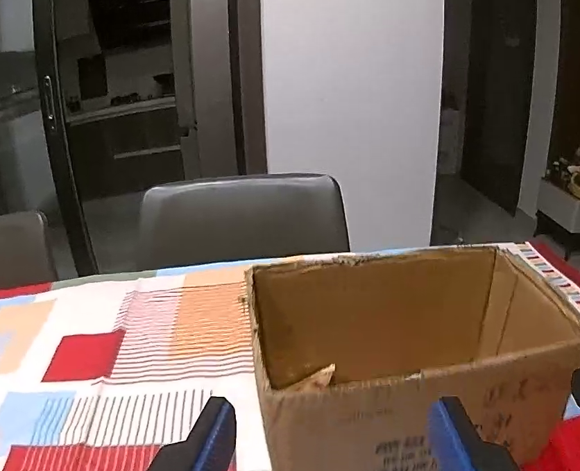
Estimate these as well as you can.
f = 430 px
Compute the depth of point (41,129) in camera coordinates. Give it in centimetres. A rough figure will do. Roughly 138 cm
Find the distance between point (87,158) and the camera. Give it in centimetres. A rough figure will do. Roughly 321 cm
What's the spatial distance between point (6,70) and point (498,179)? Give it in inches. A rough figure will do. Roughly 123 in
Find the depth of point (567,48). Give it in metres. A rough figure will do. Roughly 1.95 m
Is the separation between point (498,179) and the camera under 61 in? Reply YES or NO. NO
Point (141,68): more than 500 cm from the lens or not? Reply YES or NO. NO
